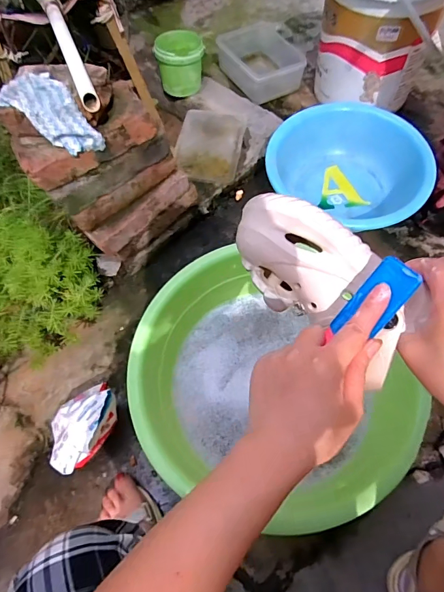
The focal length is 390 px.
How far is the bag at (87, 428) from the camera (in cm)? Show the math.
Endpoints: (115, 395), (49, 462)
Actual size ≈ 16.3 cm
Apparent size = sqrt((115 - 49)^2 + (462 - 395)^2) = 94 px
Depth = focal length * actual size / apparent size = 390 * 16.3 / 94 = 67.6 cm
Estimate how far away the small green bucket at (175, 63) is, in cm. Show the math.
Endpoints: (179, 29), (179, 98)
Actual size ≈ 18.1 cm
Apparent size = 98 - 29 = 69 px
Depth = focal length * actual size / apparent size = 390 * 18.1 / 69 = 102.3 cm
